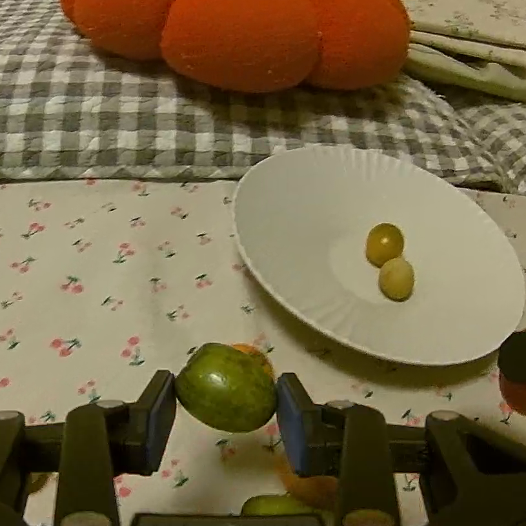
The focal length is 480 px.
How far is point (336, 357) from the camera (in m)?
0.277
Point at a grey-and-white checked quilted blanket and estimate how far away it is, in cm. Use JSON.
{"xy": [8, 96], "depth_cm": 35.4}
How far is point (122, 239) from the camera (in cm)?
32.4
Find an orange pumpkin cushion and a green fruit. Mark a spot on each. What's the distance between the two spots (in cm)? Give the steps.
Orange pumpkin cushion: at (241, 18), depth ≈ 33.2 cm
Green fruit: at (224, 388), depth ≈ 14.2 cm
Offset across the image ≈ 22.7 cm
Depth offset = 33.2 − 14.2 = 19.0 cm
Total distance = √(offset across the image² + depth offset²) = √(22.7² + 19.0²) = 29.6 cm
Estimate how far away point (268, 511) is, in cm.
18.7
